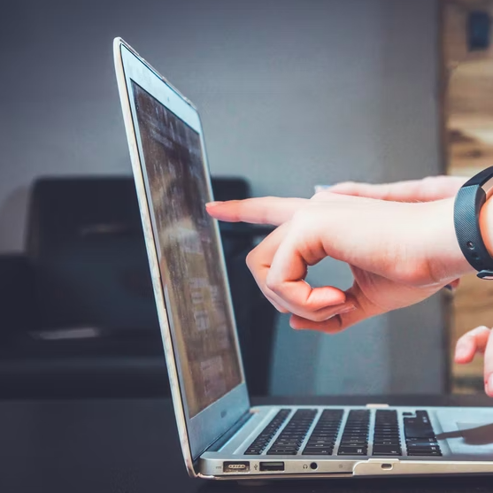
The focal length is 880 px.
sensor-to-laptop keyboard @ (349, 435) distance:
0.44 metres.
sensor-to-laptop screen distance:
0.47 metres.
sensor-to-point (412, 192) distance:
0.58 metres.
sensor-to-point (487, 251) distance:
0.42 metres.
sensor-to-point (372, 262) distance:
0.44 metres.
